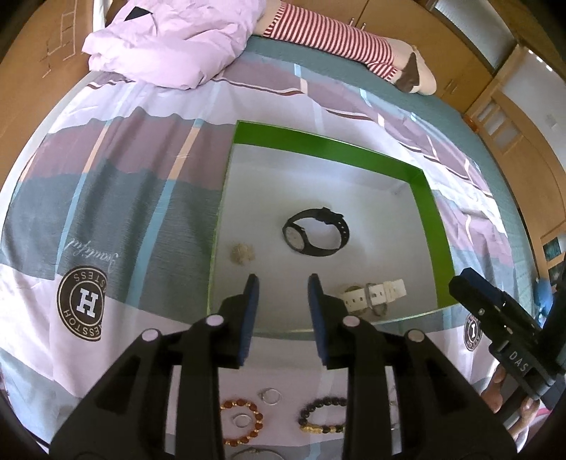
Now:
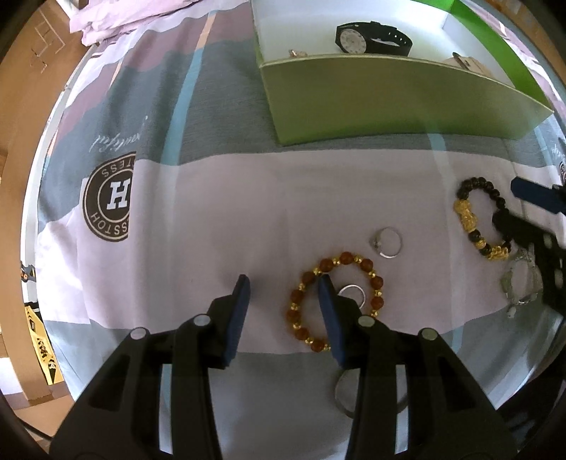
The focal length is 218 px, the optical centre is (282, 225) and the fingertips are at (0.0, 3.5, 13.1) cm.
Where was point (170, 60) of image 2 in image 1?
[144, 182]
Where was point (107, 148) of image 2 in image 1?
[79, 253]
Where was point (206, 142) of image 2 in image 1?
[160, 302]
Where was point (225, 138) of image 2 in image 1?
[175, 306]
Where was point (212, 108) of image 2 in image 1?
[169, 270]
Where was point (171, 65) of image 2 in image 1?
[143, 191]
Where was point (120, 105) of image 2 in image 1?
[95, 210]
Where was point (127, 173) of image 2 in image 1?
[95, 288]
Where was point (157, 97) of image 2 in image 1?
[126, 234]
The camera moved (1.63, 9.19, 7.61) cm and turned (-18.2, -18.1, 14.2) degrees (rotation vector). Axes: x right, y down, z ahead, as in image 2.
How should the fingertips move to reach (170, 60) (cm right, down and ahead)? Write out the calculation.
In image 1: (144, 182)
Lens distortion: too large to triangulate
Depth ≈ 16.6 cm
Right of the camera ≈ -12.5 cm
Down from the camera ≈ -18.4 cm
From the fingertips = (right, down, depth) − fingertips = (-12.5, -18.4, 16.6) − (0.0, 3.5, 13.1) = (-12.5, -21.9, 3.5) cm
Would closing now pinch that exact spot? no
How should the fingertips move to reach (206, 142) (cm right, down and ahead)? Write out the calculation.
In image 1: (160, 302)
Lens distortion: too large to triangulate
Depth ≈ 14.7 cm
Right of the camera ≈ -5.7 cm
Down from the camera ≈ -6.1 cm
From the fingertips = (right, down, depth) − fingertips = (-5.7, -6.1, 14.7) − (0.0, 3.5, 13.1) = (-5.7, -9.6, 1.6) cm
Would closing now pinch that exact spot? no
